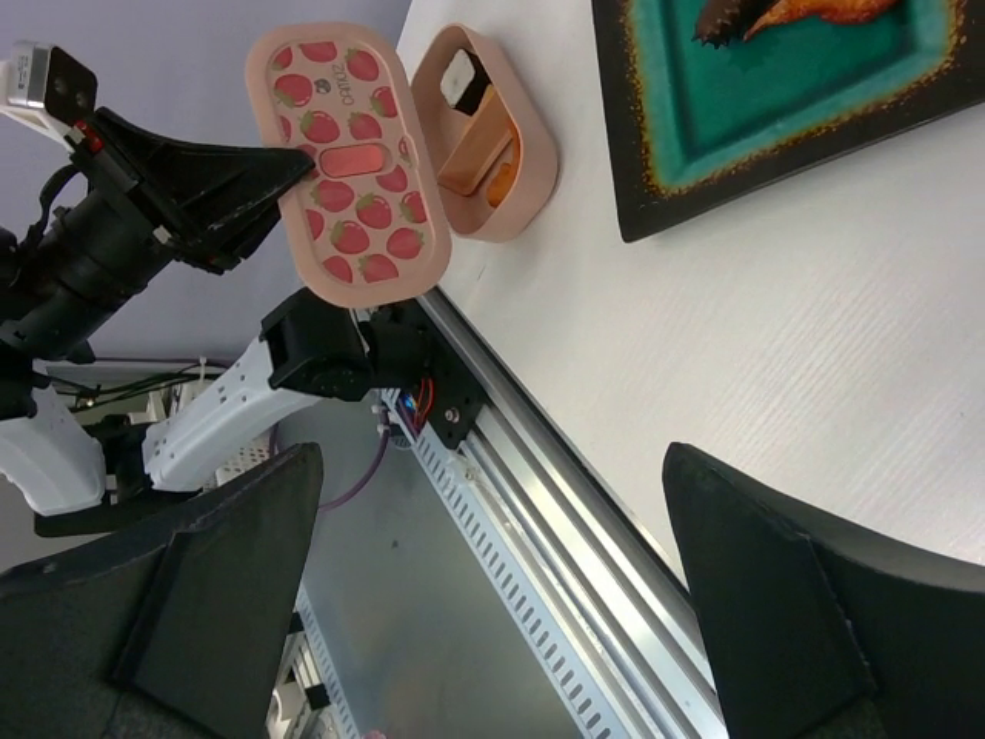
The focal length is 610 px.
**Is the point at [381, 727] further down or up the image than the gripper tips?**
down

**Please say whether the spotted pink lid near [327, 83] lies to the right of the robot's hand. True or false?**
false

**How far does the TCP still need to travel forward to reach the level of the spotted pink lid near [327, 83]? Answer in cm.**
approximately 30.7 cm

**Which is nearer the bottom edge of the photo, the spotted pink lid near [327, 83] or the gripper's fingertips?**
the gripper's fingertips

